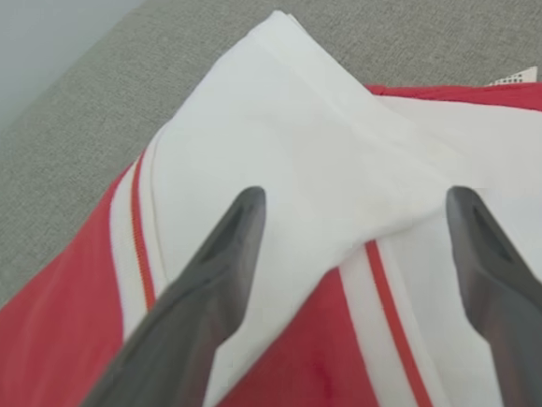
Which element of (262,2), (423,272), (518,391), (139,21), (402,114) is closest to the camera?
(518,391)

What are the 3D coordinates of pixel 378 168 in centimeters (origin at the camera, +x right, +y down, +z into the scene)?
(3.2, -1.0, 13.6)

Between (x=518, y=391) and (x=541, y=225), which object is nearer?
(x=518, y=391)

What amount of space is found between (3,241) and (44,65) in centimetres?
25.7

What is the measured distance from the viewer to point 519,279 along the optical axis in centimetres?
7.2

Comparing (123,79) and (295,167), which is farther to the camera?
(123,79)

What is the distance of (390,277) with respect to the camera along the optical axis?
0.123 meters

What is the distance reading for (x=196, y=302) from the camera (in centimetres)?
7.9

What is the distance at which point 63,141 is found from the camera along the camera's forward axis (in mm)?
265

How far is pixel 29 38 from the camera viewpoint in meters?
0.418

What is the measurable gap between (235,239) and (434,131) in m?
0.089

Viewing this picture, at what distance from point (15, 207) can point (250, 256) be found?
19.8 centimetres

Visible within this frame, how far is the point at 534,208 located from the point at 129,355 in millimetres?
117

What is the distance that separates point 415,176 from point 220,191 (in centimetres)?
6.0

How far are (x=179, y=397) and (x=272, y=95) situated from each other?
11.4 cm

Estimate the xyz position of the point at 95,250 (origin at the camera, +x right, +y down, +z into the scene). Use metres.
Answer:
(-0.055, 0.014, 0.160)

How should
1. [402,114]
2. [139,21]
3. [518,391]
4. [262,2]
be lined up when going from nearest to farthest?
1. [518,391]
2. [402,114]
3. [262,2]
4. [139,21]

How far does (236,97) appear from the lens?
0.165 metres

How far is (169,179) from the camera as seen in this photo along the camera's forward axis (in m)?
0.156

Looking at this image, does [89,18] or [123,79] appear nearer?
[123,79]

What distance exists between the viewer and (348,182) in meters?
0.135

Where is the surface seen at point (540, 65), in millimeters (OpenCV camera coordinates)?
(121, -61, 185)

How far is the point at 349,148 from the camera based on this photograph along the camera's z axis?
0.469ft
